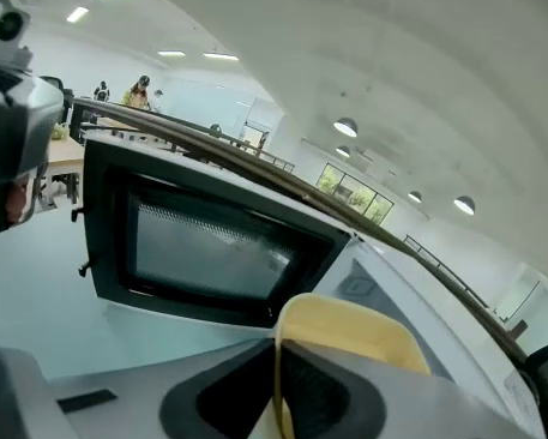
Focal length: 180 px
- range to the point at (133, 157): 154 millimetres.
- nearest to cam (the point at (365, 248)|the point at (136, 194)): The point at (136, 194).
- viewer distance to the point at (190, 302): 257 millimetres.
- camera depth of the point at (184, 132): 664 millimetres.
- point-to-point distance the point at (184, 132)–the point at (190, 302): 668 millimetres.
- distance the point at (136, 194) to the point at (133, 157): 40 millimetres.
